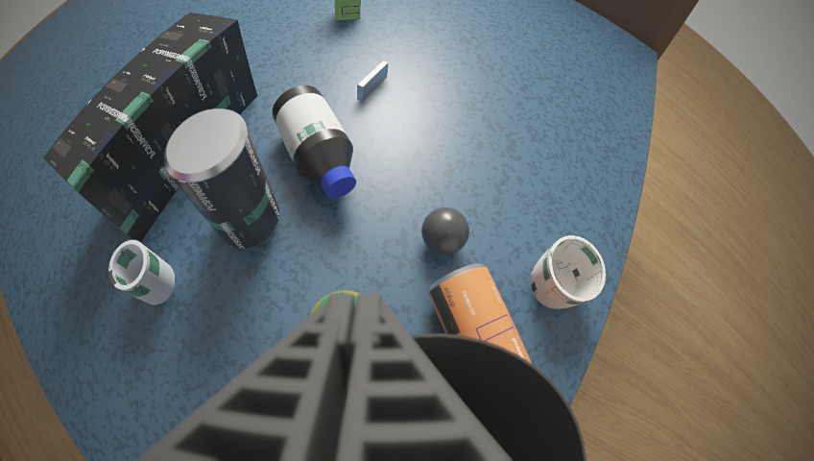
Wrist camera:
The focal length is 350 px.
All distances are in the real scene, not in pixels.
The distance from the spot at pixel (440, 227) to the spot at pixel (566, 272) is 144 mm.
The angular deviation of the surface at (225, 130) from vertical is 90 degrees.
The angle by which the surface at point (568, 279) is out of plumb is 90 degrees.
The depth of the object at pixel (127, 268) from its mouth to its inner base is 46 mm.
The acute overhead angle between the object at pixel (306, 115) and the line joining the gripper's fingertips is 61 degrees.
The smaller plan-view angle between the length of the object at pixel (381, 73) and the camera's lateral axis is 61 degrees.
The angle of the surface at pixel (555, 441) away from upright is 0 degrees.
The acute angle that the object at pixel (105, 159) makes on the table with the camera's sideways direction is 66 degrees.
